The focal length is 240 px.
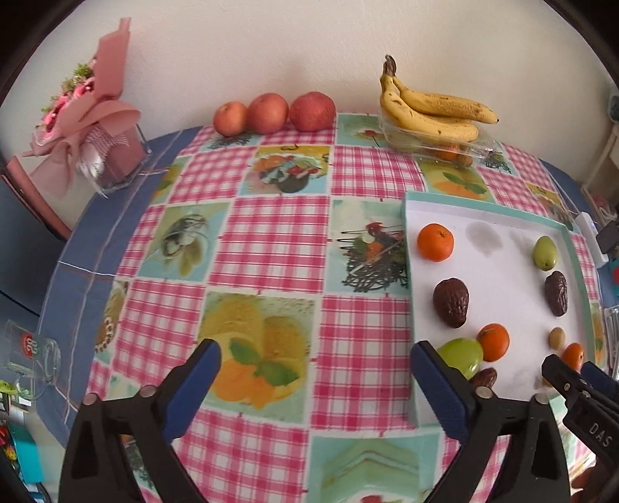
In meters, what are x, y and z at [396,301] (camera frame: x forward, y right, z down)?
(0.215, 0.079, 0.028)

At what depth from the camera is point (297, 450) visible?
15.9cm

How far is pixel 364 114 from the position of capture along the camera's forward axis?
38.1 centimetres

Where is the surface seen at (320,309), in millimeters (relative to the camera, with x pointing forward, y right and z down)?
(218, 6, 35)

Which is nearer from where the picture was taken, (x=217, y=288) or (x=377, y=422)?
(x=377, y=422)

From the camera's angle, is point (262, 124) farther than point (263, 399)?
Yes

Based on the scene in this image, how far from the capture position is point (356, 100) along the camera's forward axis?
0.365m

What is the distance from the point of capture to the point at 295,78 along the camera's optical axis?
1.106 feet

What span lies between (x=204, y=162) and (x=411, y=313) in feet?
1.228

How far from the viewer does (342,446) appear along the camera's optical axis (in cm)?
15.9

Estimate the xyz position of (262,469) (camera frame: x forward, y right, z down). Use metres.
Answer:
(0.149, -0.043, 0.170)

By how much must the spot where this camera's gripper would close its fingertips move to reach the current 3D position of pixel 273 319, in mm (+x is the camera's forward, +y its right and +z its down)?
(86, -37, 9)

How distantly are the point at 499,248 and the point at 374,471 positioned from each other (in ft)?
0.905

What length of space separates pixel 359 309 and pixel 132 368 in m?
0.260

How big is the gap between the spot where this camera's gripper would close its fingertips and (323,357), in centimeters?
7.9

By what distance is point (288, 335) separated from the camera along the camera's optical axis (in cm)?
20.9

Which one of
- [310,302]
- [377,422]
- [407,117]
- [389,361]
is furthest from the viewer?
[407,117]

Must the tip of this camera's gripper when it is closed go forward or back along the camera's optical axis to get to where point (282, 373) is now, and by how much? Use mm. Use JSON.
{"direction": "forward", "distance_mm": 63}

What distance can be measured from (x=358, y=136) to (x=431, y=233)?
24.1 centimetres

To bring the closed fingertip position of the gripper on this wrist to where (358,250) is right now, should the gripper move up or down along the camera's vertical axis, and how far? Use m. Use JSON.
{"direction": "up", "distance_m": 0.057}

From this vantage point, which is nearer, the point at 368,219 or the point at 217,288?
the point at 217,288

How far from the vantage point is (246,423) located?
17.2 centimetres

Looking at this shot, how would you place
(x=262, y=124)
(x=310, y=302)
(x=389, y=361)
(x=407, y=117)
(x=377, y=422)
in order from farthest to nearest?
(x=262, y=124)
(x=407, y=117)
(x=310, y=302)
(x=389, y=361)
(x=377, y=422)

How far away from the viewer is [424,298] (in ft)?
0.685

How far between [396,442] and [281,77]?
559mm

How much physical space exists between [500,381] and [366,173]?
0.962ft

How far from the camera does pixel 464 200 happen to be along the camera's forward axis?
0.745 ft
